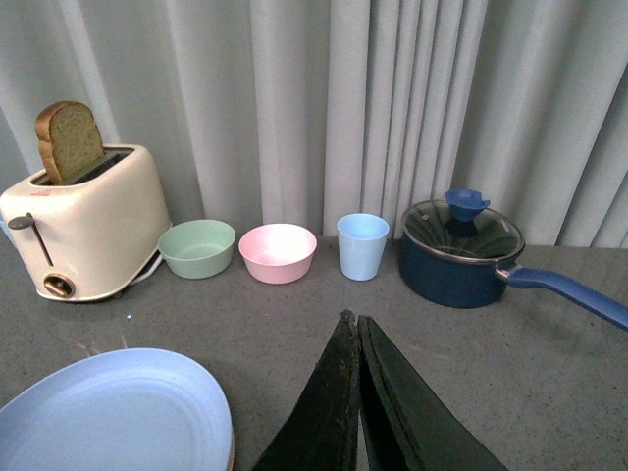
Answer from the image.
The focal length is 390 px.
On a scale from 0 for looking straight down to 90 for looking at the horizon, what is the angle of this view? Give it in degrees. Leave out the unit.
59
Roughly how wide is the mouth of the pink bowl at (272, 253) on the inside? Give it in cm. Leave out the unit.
11
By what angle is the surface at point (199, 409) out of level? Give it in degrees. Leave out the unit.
32
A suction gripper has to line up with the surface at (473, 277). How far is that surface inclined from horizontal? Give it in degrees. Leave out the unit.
86
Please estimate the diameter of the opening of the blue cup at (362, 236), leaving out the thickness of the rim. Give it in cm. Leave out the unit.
7
